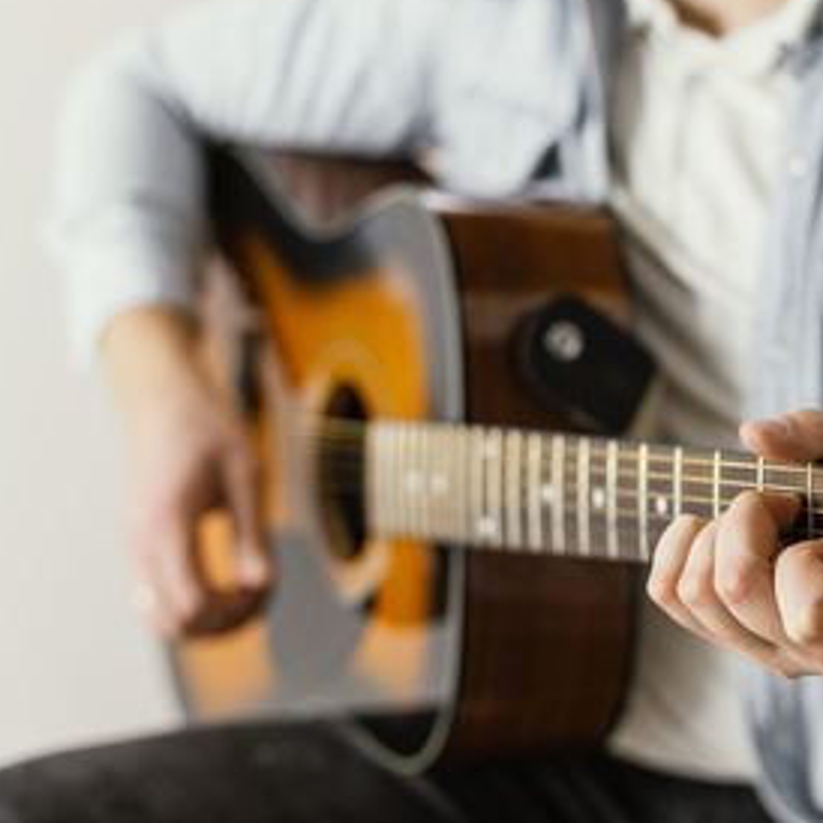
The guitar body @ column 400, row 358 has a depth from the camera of 1.39 meters.
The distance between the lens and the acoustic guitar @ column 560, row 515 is 1.24 meters.
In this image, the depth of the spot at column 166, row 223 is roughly 1.52 meters.
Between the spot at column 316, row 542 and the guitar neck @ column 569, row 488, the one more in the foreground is the guitar neck @ column 569, row 488.
